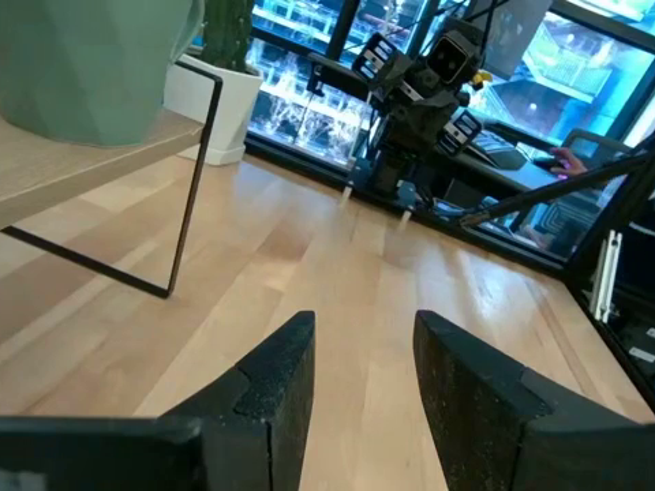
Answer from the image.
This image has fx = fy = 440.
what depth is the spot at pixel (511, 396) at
0.065 meters or so.
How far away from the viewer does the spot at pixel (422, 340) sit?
It's about 0.098 meters away.
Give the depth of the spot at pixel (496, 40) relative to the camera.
Close to 1.196 meters.
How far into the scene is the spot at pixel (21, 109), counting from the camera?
Its depth is about 0.197 meters.
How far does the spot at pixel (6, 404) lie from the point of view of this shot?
Depth: 0.240 meters.
